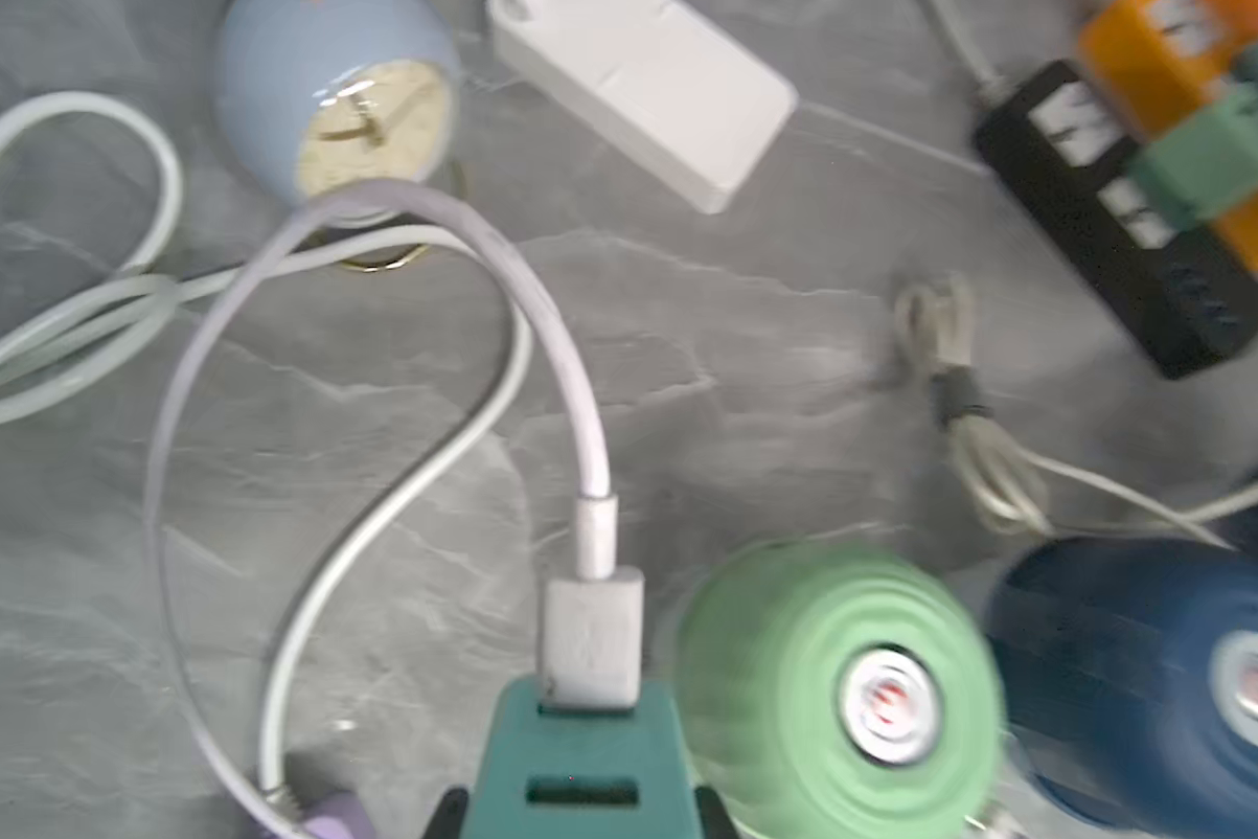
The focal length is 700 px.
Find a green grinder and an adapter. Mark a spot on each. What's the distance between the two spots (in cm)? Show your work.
Green grinder: pixel (839, 694), depth: about 18.2 cm
Adapter: pixel (1181, 293), depth: about 32.9 cm
Gap across the image: about 24.6 cm
Depth gap = 32.9 - 18.2 = 14.7 cm
Distance = sqrt(gap across the image^2 + depth gap^2) = sqrt(24.6^2 + 14.7^2) = 28.7 cm
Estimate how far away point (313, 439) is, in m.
0.290
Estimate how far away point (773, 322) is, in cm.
33.1
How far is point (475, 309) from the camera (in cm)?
31.3
